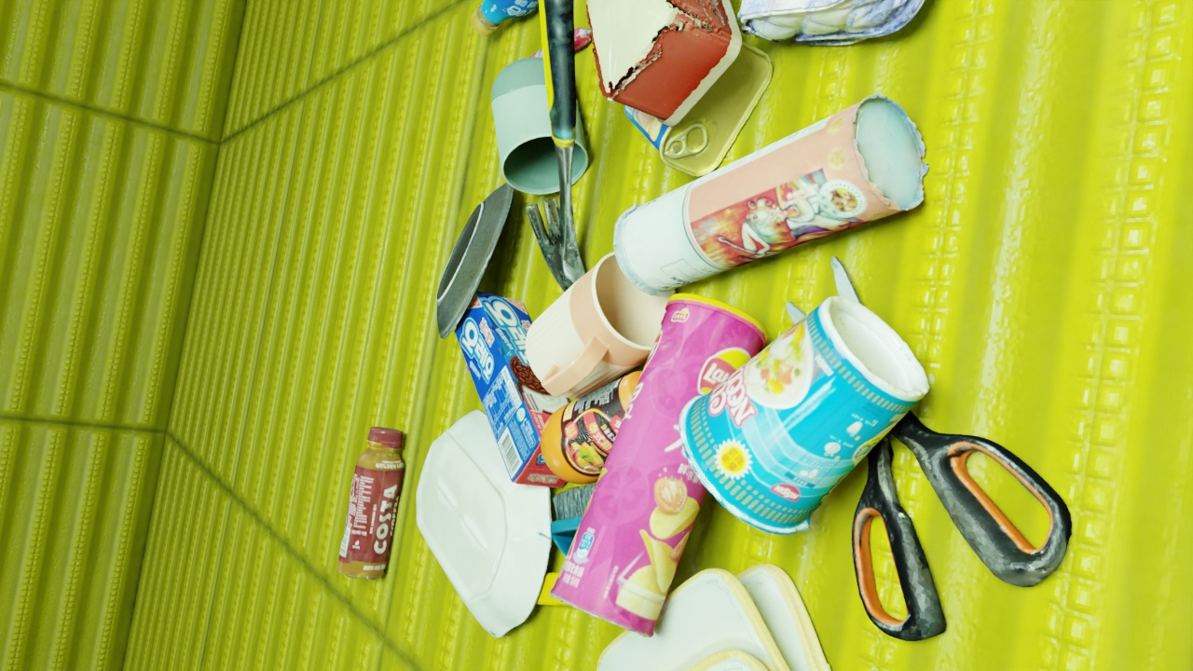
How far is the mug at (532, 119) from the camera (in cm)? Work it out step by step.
Edge pixels: (529, 57), (548, 194)
True size across the line of sight ≈ 13.3 cm
Apparent size = √((548 − 529)² + (194 − 57)²) = 138 px
Focal length ≈ 860 px
Distance from the camera = focal length × true size ÷ apparent size = 860 × 13.3 ÷ 138 = 82.9 cm
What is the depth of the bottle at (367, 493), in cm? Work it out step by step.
Edge pixels: (386, 427), (359, 577)
True size across the line of sight ≈ 18.2 cm
Apparent size = √((386 − 359)² + (577 − 427)²) = 152 px
Distance from the camera = focal length × true size ÷ apparent size = 860 × 18.2 ÷ 152 = 103.0 cm
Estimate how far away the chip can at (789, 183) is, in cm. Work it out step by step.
Edge pixels: (612, 248), (923, 141)
True size across the line of sight ≈ 21.7 cm
Apparent size = √((923 − 612)² + (248 − 141)²) = 329 px
Distance from the camera = focal length × true size ÷ apparent size = 860 × 21.7 ÷ 329 = 56.7 cm
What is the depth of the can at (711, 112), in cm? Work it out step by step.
Edge pixels: (642, 135), (772, 64)
True size across the line of sight ≈ 11.2 cm
Apparent size = √((772 − 642)² + (135 − 64)²) = 148 px
Distance from the camera = focal length × true size ÷ apparent size = 860 × 11.2 ÷ 148 = 65.1 cm
